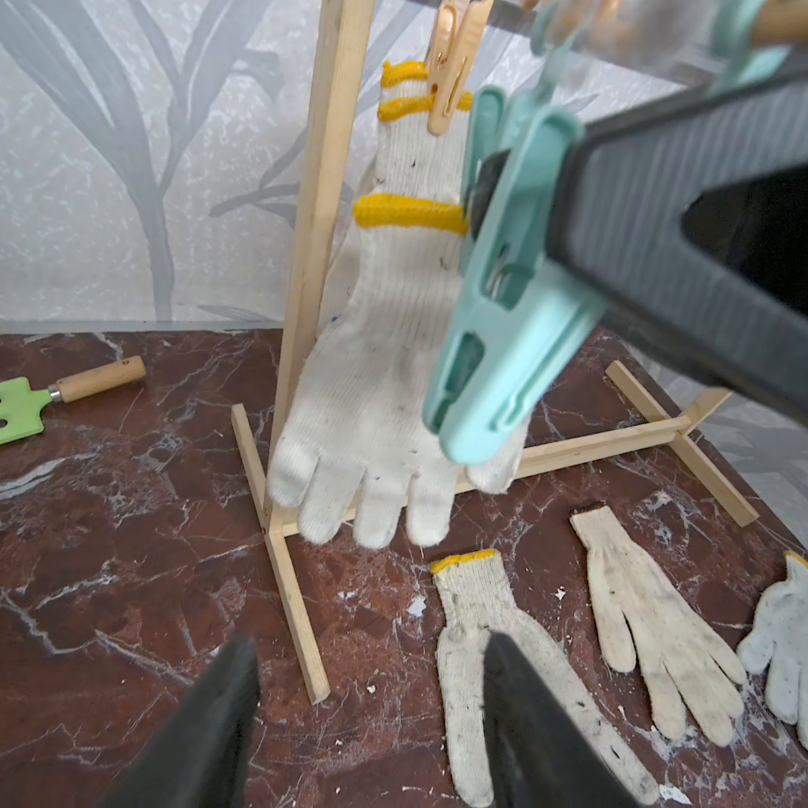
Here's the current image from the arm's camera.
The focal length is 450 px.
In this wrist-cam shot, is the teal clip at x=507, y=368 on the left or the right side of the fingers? right
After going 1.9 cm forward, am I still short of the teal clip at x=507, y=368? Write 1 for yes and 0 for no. 0
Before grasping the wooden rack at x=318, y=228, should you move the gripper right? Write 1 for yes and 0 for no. 0
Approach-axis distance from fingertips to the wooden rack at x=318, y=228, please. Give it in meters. 0.160
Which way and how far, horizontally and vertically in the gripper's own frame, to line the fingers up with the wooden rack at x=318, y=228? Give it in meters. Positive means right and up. (-0.023, 0.060)
